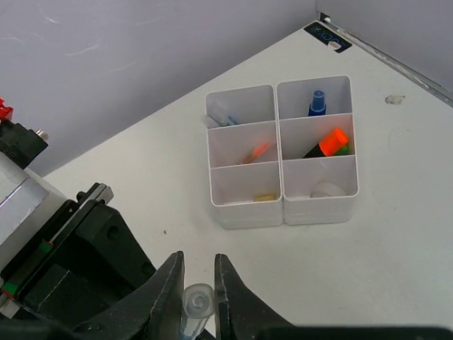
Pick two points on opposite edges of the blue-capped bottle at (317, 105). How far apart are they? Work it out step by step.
Actual size ≈ 3.2 cm
Edges: (317, 90), (317, 115)
Size in pixels = 115 − 90 = 25 px
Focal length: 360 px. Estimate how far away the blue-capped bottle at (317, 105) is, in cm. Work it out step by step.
Distance = focal length × actual size / size in pixels = 360 × 3.2 / 25 = 46.1 cm
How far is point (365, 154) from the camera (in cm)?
54.8
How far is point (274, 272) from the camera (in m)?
0.488
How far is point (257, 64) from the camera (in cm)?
69.7
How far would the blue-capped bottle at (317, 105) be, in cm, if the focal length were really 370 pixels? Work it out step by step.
Distance = focal length × actual size / size in pixels = 370 × 3.2 / 25 = 47.4 cm
